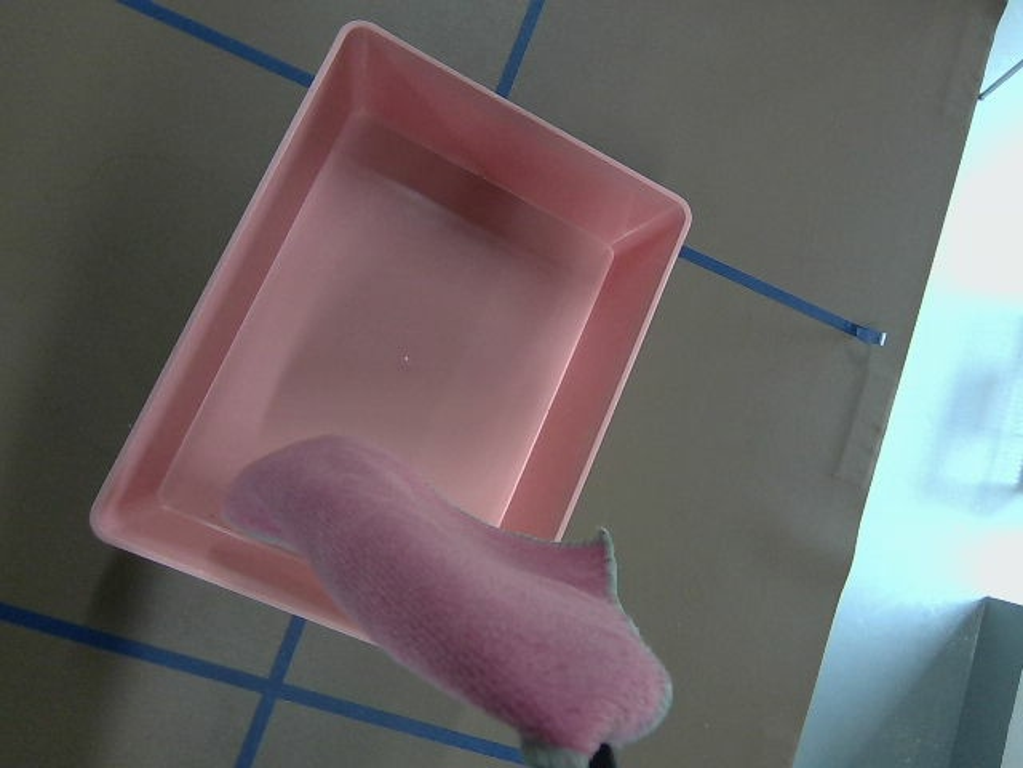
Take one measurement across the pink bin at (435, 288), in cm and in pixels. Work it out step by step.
Real size ~ 24.4 cm
Edges: (216, 271), (588, 463)
Size in pixels = sqrt((588 - 216)**2 + (463 - 271)**2) = 419 px
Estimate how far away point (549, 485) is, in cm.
49.1
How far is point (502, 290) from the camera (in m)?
0.550
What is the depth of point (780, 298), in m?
0.609
